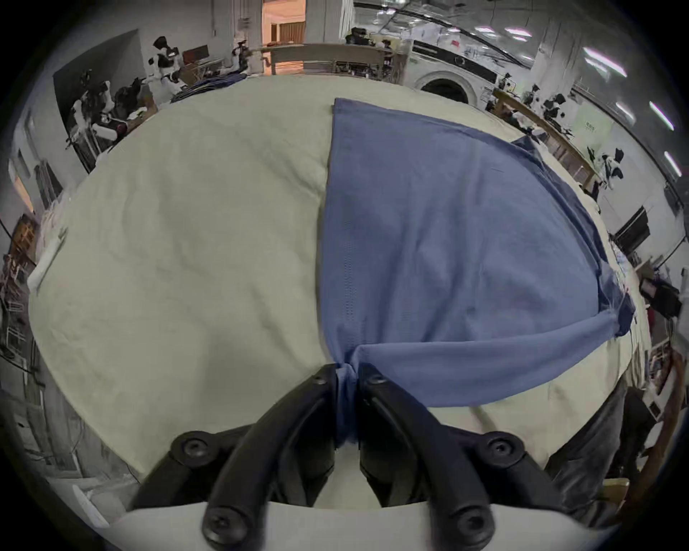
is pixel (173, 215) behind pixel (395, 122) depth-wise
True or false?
false
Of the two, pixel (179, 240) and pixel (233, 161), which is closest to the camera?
pixel (179, 240)
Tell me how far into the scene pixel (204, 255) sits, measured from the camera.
14.3 cm
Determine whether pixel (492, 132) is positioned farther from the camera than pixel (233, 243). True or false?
true
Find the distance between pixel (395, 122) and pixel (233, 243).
30.2 cm
